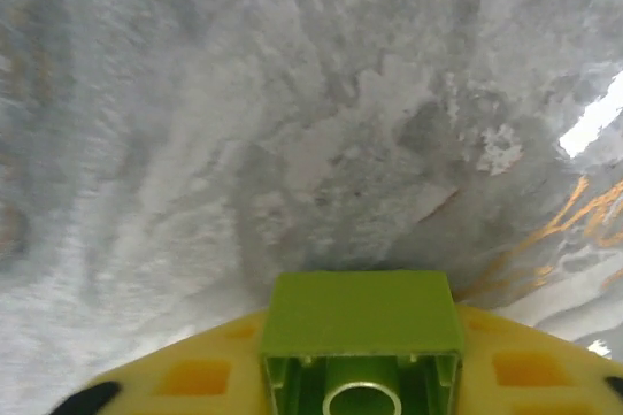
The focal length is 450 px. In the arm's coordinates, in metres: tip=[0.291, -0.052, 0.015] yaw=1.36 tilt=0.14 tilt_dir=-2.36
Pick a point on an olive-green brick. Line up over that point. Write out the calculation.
Olive-green brick: at (362, 344)
Going straight down, the gripper lands at: (360, 330)
Offset right in the picture ≈ 0.003 m
Offset up in the picture ≈ 0.014 m (measured in the arm's xy plane; from this camera angle, the point appears below the landing spot)
Picture right, in the arm's axes = (cos(yaw), sin(yaw)) = (cos(1.36), sin(1.36)) = (0.209, 0.978)
Picture up, in the arm's axes = (-sin(yaw), cos(yaw)) = (-0.978, 0.209)
Move = offset right · picture right + offset up · picture up = 0.003 · (0.209, 0.978) + 0.014 · (-0.978, 0.209) = (-0.013, 0.006) m
New position = tip + move = (0.291, -0.052) + (-0.013, 0.006) = (0.278, -0.046) m
Length of the move = √((-0.013)² + 0.006²) = 0.014 m
Lined up to begin with (within 0.02 m)? 0.014 < 0.02, so yes
